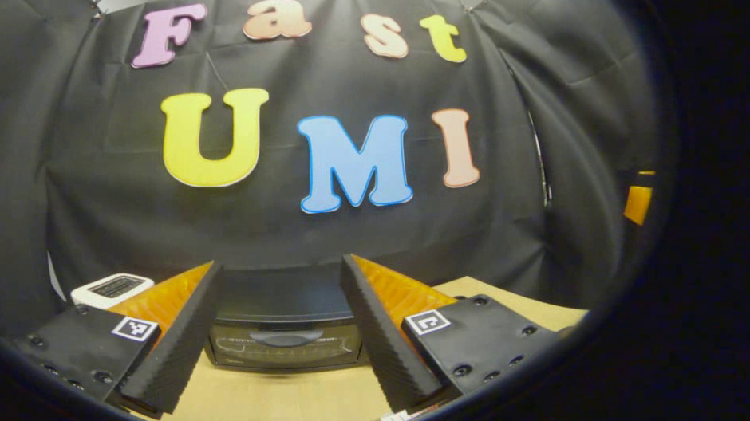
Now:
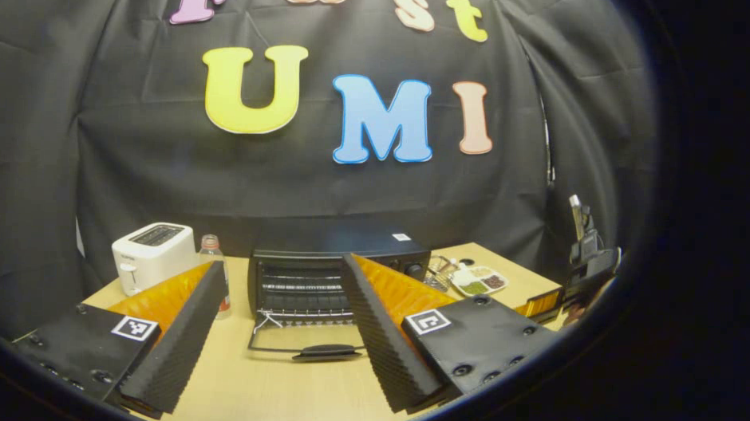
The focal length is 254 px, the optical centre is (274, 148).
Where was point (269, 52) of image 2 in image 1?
[227, 97]
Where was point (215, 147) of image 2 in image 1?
[177, 200]
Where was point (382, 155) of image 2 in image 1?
[356, 201]
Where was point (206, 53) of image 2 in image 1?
[164, 101]
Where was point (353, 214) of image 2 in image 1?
[327, 264]
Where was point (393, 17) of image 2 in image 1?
[363, 46]
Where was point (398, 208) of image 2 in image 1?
[378, 253]
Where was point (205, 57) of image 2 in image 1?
[163, 104]
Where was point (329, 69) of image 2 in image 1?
[294, 111]
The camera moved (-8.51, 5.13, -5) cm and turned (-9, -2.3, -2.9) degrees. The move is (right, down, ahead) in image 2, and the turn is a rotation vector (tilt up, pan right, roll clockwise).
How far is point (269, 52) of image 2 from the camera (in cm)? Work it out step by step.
Match in image 1: (227, 97)
Lens distortion: too large to triangulate
Estimated depth ≈ 80.8 cm
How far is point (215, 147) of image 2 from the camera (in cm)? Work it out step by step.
Match in image 1: (177, 200)
Lens distortion: too large to triangulate
Estimated depth ≈ 79.3 cm
